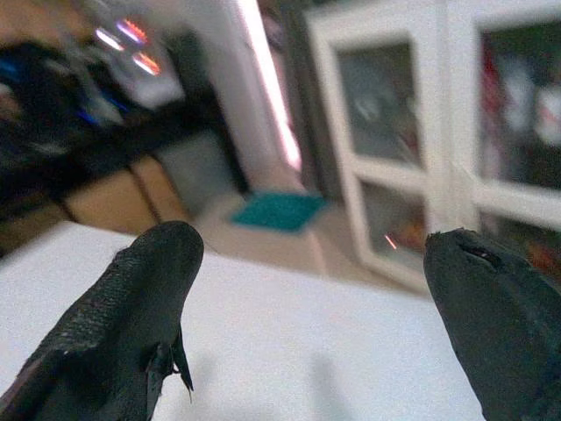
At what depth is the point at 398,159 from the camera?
0.924m

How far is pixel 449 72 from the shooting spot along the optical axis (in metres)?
0.680

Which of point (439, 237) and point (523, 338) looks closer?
point (523, 338)

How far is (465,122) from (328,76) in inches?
14.62

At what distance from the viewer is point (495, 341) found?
7.2cm

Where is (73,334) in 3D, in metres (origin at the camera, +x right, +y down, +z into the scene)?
(-0.034, 0.020, 0.058)

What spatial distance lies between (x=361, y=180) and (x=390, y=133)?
0.182 metres

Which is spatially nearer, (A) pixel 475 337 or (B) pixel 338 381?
(A) pixel 475 337

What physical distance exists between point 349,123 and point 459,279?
93.7 cm

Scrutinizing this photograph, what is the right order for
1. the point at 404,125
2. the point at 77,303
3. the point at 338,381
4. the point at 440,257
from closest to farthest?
the point at 77,303 < the point at 440,257 < the point at 338,381 < the point at 404,125

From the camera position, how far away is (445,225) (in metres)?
0.896

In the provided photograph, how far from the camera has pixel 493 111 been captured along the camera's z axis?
68.3 centimetres

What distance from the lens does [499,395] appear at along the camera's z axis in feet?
0.239

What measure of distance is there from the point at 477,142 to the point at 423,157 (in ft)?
0.418

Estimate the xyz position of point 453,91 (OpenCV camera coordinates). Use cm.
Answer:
(33.2, -23.0, 69.5)

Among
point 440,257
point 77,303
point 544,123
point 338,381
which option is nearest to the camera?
point 77,303

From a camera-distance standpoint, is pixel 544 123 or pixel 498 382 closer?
pixel 498 382

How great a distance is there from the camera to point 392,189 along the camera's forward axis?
0.986m

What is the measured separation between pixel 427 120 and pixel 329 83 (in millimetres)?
292

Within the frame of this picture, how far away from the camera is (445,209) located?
2.828 feet

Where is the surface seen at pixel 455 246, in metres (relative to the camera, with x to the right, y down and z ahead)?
(0.042, 0.009, 0.087)

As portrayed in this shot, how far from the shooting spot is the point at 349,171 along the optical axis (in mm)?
1066

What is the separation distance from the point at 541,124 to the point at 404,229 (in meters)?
0.504
